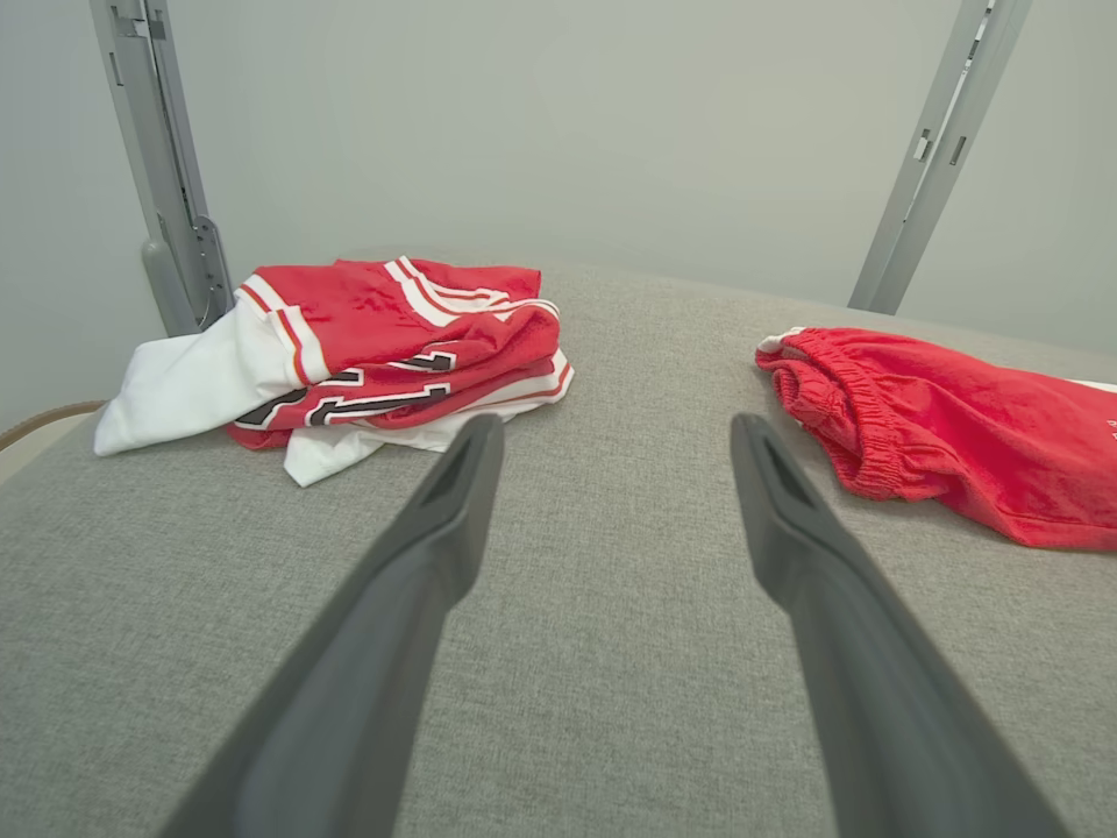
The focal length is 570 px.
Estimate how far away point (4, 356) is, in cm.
52.7
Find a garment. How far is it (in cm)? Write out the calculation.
Pixel: (363, 347)
Edge pixels: (122, 388), (560, 351)
Size in pixels = √((560 - 122)² + (388 - 351)²) = 440 px
True size ≈ 22.3 cm
Distance = focal length · true size / size in pixels = 570 · 22.3 / 440 = 28.9 cm
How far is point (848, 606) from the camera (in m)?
0.07
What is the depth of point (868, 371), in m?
0.32
